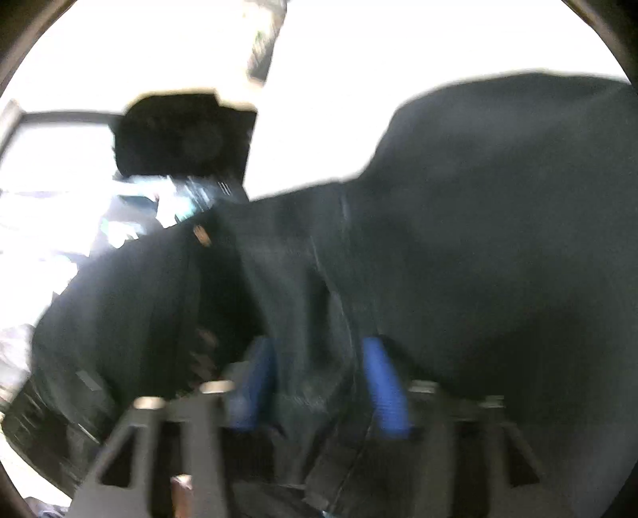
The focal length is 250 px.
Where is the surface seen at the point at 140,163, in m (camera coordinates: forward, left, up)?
(0.897, 0.890, 0.552)

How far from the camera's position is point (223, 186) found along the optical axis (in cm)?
131.5

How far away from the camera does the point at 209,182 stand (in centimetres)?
122.7

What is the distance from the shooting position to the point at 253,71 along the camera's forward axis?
1.22m

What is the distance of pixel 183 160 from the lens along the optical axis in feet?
3.31

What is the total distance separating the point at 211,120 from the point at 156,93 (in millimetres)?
379

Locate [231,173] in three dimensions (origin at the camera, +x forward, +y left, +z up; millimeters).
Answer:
(1198, 468, 544)

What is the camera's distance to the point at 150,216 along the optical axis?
1846mm

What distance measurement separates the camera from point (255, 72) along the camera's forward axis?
1.22 m

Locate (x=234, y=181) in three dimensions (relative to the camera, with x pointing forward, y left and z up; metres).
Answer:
(1.260, 0.472, 0.520)

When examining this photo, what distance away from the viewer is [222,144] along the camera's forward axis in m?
1.08

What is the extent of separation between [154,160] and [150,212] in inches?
44.22

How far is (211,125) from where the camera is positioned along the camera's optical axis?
39.48 inches

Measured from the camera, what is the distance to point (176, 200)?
1.45 metres
